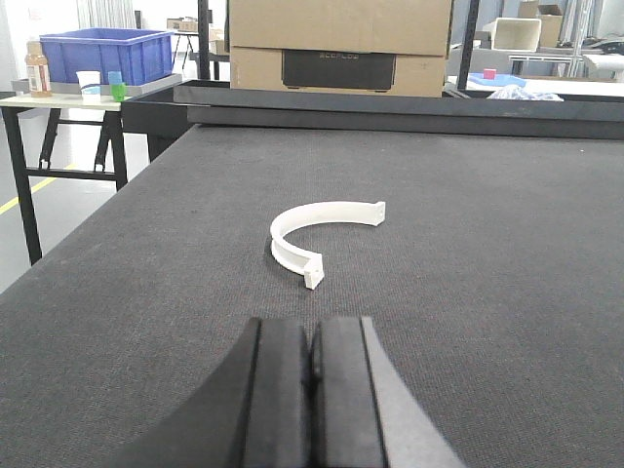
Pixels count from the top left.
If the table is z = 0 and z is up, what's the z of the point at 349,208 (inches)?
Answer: approximately 0.7 inches
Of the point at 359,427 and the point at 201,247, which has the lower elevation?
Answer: the point at 201,247
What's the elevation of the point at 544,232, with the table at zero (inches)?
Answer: approximately 0.0 inches
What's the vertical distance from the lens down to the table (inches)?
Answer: approximately 9.0 inches
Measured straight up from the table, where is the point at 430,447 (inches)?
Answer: approximately 6.6 inches
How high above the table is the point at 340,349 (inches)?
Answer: approximately 6.6 inches
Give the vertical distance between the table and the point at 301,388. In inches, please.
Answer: approximately 6.6 inches
